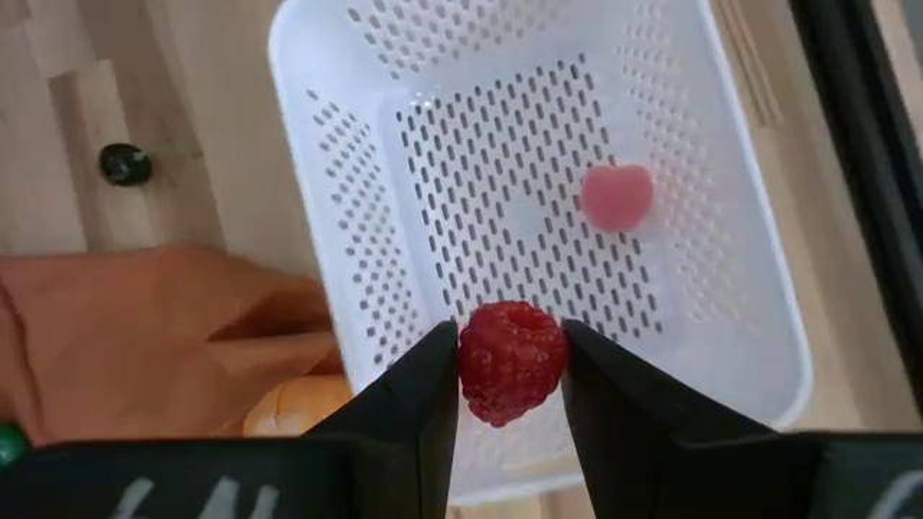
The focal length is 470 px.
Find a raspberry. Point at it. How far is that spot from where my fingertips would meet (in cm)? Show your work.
Where the fingertips would meet: pixel (516, 340), depth ≈ 10.9 cm
Raspberry: pixel (514, 343), depth ≈ 9.1 cm
Forward = object depth − fingertip depth = 9.1 − 10.9 = -1.8 cm
Right of the fingertips ≈ -0.2 cm
Down from the fingertips ≈ -0.2 cm
Distance = √(forward² + right² + down²) = √((-1.8)² + (-0.2)² + (-0.2)²) = 1.8 cm
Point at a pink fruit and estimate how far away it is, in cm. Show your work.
Location: (616, 196)
Opposite edges: (581, 198), (652, 198)
Apparent size = 652 − 581 = 71 px
True size ≈ 3.1 cm
Distance = focal length × true size / apparent size = 470 × 3.1 / 71 = 20.5 cm
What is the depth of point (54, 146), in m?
0.28
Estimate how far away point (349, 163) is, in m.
0.21
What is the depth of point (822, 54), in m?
0.22
